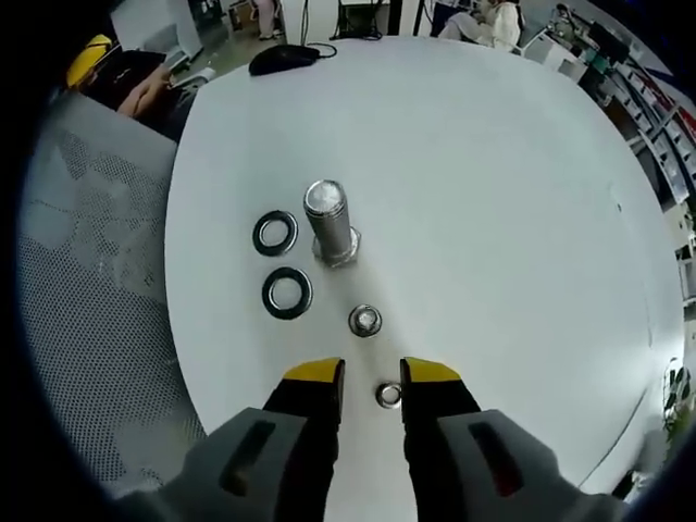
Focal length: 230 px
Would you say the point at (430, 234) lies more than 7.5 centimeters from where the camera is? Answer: yes
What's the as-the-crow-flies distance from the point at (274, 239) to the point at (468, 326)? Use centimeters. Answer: 15.1
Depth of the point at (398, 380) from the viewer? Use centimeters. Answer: 13.2
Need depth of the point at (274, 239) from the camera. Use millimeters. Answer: 159
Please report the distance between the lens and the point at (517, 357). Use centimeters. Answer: 13.5
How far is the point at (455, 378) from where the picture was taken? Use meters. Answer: 0.083
